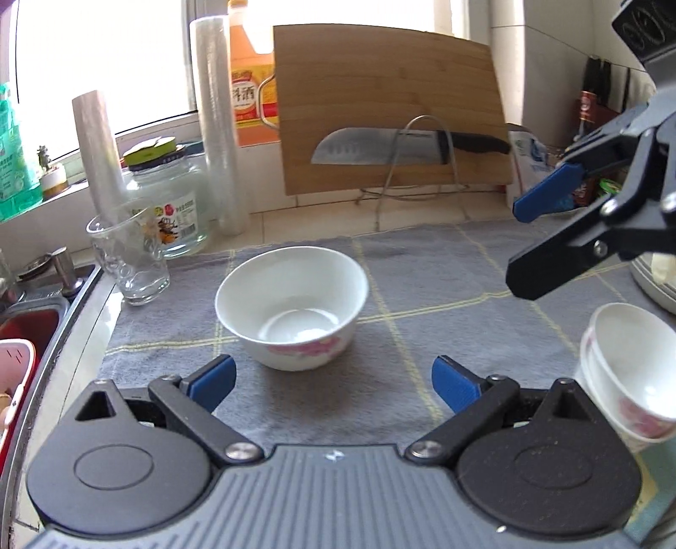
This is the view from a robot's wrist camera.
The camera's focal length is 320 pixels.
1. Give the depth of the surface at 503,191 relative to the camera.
53.4 cm
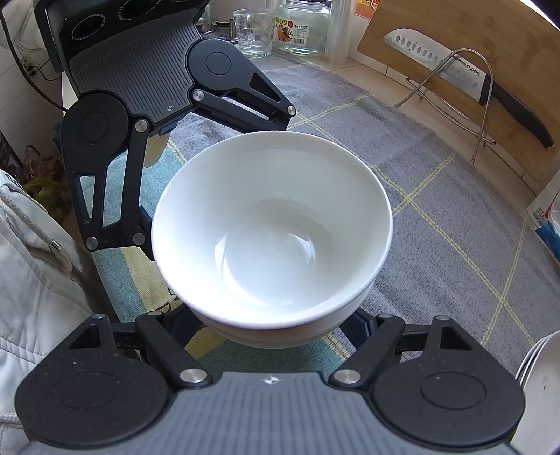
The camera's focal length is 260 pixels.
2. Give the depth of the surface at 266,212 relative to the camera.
14.9 cm
